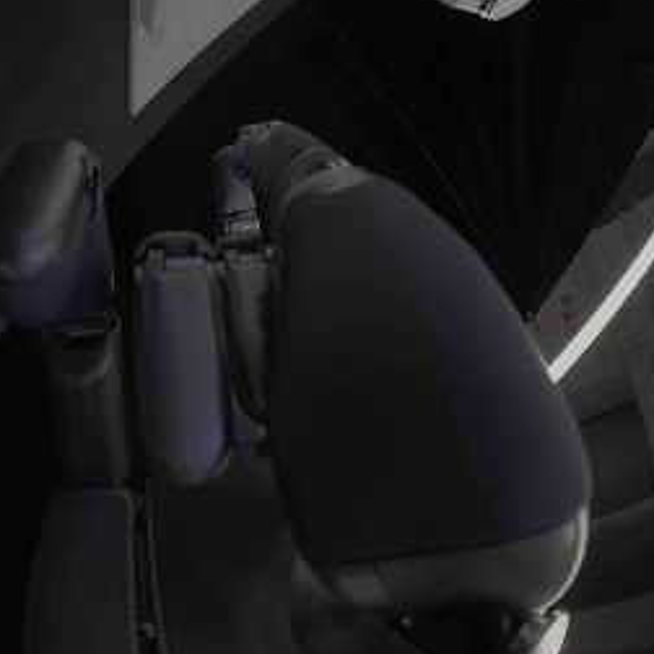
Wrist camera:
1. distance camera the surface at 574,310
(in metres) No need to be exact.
3.10
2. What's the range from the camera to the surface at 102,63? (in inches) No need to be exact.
6
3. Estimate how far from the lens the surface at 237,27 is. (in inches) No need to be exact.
13
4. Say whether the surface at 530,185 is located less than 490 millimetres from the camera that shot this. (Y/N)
N.
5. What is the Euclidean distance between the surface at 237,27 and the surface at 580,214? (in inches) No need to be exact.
56
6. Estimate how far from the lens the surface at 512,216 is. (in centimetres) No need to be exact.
112
